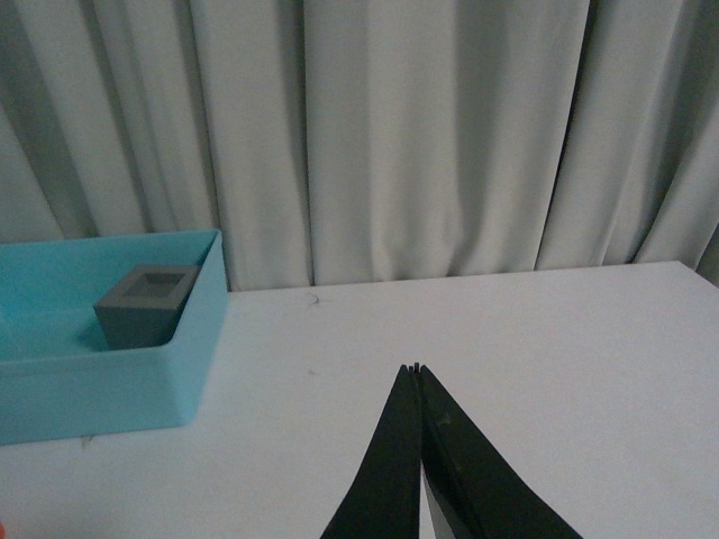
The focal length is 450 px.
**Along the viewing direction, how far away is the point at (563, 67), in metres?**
0.50 metres

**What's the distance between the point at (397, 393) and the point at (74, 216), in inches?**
24 inches

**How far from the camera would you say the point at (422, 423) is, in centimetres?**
8 centimetres

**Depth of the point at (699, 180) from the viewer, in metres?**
0.59 metres

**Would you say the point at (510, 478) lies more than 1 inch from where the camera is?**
Yes

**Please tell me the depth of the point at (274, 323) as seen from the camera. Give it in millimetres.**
563 millimetres

